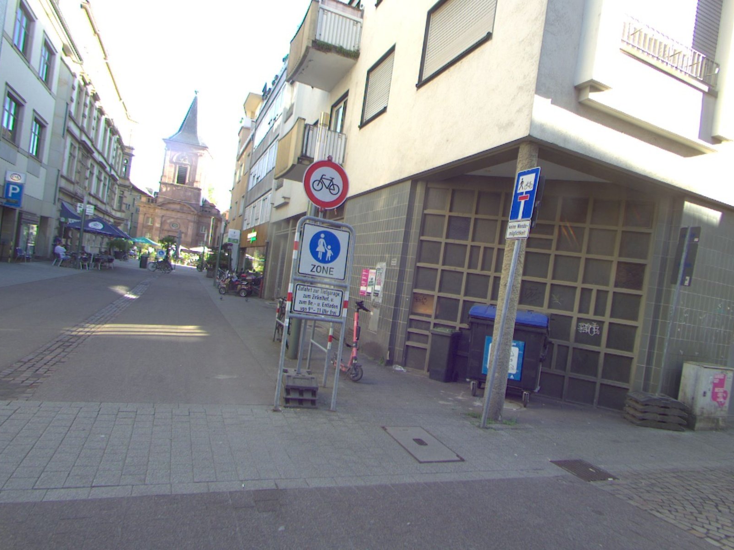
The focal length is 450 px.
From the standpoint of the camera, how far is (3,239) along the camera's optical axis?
2233cm

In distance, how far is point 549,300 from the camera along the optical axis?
7909 mm

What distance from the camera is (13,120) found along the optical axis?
21.5 meters

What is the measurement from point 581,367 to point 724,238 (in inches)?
127

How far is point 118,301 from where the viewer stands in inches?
578

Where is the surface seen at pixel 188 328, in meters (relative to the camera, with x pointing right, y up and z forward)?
(-4.13, -1.20, 10.57)

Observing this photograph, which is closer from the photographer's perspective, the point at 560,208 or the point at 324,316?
the point at 324,316

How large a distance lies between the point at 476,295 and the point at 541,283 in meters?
1.17

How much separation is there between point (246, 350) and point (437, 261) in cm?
406

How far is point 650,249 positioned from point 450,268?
3345mm

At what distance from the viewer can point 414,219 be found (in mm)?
8889

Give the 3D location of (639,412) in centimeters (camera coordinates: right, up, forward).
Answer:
(422, -205, 682)

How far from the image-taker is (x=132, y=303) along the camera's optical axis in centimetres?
1491

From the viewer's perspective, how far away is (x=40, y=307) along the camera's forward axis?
413 inches

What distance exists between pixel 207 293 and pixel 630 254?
64.8 ft

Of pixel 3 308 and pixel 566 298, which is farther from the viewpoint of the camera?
pixel 3 308

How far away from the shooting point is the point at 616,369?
7.48 meters

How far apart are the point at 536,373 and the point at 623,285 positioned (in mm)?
2237

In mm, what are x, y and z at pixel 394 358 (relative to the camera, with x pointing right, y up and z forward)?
(560, -1609, 8969)

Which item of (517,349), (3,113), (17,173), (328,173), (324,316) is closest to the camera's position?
(324,316)

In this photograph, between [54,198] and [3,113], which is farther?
[54,198]

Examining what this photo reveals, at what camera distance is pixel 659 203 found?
7.35 m

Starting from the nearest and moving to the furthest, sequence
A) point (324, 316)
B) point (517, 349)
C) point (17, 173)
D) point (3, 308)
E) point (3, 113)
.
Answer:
point (324, 316) → point (517, 349) → point (3, 308) → point (3, 113) → point (17, 173)
